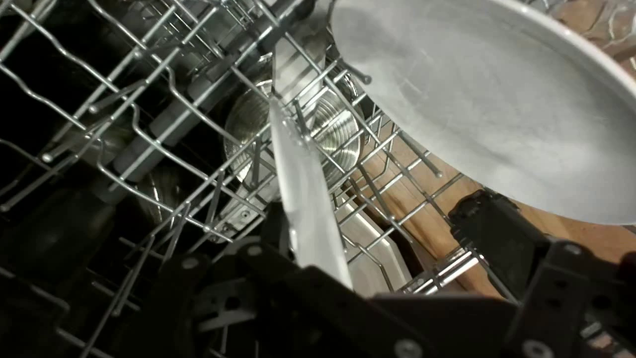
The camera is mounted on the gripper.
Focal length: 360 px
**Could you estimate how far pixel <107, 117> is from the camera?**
27.8 centimetres

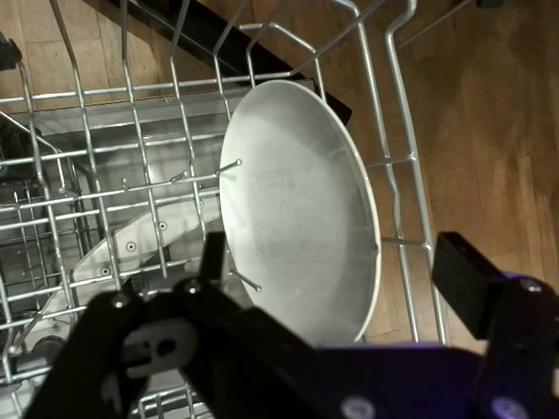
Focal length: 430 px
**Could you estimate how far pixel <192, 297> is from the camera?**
11.2 centimetres

